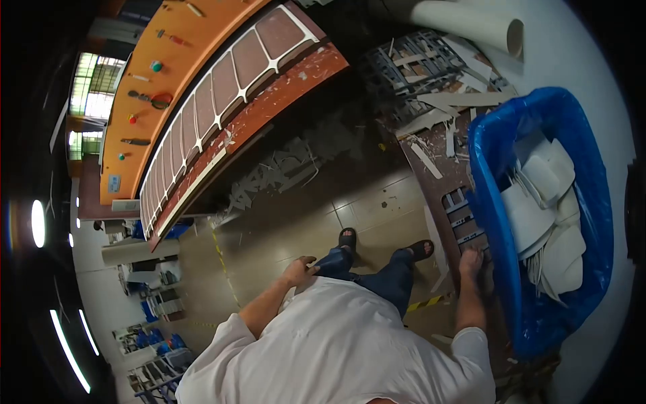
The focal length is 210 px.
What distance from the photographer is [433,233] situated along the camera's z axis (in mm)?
1159

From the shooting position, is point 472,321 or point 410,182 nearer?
point 472,321

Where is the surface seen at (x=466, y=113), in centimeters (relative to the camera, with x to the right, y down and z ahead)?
(55.6, -39.4, 61.9)

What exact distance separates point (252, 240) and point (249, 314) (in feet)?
5.404

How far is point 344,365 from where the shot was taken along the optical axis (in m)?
0.183

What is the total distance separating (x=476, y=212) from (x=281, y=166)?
1.456 m

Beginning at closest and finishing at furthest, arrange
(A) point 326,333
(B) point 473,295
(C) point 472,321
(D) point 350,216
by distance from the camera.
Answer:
(A) point 326,333 → (C) point 472,321 → (B) point 473,295 → (D) point 350,216

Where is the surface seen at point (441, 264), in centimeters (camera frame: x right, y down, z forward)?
(71.4, 33.3, 112.6)

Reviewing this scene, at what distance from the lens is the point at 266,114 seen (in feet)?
1.610

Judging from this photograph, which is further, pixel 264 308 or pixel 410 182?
pixel 410 182

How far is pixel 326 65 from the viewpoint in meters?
0.410

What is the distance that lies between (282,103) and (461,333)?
25.82 inches

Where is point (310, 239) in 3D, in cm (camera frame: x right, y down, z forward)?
(-13.5, 22.0, 163.4)

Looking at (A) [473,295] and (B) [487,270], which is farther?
(B) [487,270]

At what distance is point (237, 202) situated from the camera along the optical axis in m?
1.973

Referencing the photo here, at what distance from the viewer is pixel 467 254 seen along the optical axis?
1.777ft

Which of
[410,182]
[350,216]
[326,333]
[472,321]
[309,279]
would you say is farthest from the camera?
[350,216]

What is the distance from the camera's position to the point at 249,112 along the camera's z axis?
520mm

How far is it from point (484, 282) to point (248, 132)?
93.2 cm

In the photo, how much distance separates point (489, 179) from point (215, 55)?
3.112ft

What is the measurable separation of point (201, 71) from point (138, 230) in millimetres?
1824

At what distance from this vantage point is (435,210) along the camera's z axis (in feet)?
2.271

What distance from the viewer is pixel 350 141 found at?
1.342 metres
